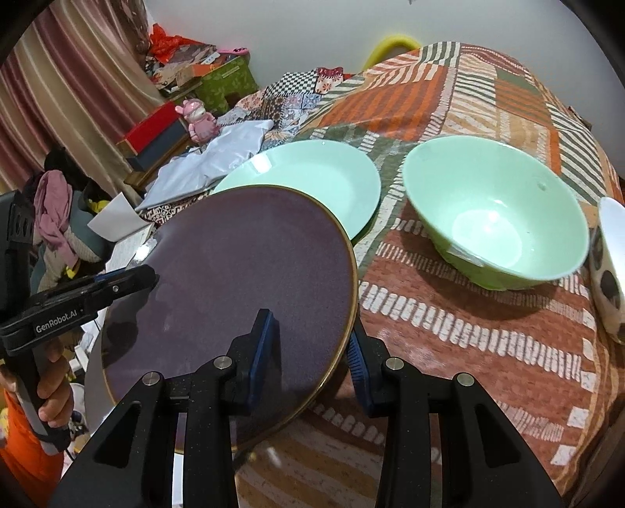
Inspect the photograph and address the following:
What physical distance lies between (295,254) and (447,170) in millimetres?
135

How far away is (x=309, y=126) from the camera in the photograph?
13.54 inches

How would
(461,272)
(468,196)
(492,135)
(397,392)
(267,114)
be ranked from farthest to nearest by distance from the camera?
1. (267,114)
2. (492,135)
3. (468,196)
4. (461,272)
5. (397,392)

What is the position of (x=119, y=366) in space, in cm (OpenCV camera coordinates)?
(-13.4, 7.7, 12.2)

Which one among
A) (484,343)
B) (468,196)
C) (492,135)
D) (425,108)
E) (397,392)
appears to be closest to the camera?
(397,392)

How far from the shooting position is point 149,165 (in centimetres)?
78.2

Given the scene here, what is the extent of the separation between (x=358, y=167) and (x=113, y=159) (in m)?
1.557

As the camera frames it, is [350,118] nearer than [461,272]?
No

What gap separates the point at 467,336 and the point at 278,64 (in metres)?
1.753

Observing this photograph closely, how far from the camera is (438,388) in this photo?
6.5cm

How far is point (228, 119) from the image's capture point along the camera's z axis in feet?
2.703

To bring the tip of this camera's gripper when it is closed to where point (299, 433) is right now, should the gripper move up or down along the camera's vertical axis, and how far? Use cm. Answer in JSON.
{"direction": "down", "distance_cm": 6.0}

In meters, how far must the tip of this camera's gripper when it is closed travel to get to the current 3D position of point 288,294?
0.020

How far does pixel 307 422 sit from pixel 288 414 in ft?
0.123

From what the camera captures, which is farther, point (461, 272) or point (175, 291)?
point (175, 291)

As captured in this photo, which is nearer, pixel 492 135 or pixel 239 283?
pixel 239 283

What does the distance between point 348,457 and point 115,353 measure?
0.561 feet

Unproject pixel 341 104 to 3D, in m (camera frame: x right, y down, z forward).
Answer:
(0.060, -0.264, 0.346)

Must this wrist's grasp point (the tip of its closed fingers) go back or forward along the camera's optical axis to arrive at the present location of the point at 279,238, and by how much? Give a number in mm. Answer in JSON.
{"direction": "forward", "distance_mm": 25}

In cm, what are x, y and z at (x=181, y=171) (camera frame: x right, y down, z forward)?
(-38.6, -27.2, 64.1)

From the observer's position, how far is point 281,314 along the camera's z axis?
0.124 meters

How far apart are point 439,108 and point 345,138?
0.152 metres

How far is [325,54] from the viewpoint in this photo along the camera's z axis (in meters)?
1.064

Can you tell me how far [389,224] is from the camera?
0.180 m

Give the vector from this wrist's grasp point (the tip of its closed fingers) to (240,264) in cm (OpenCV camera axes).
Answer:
(-4.5, -3.3, 2.9)

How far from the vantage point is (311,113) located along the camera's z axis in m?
0.471

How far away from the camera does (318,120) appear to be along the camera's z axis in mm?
337
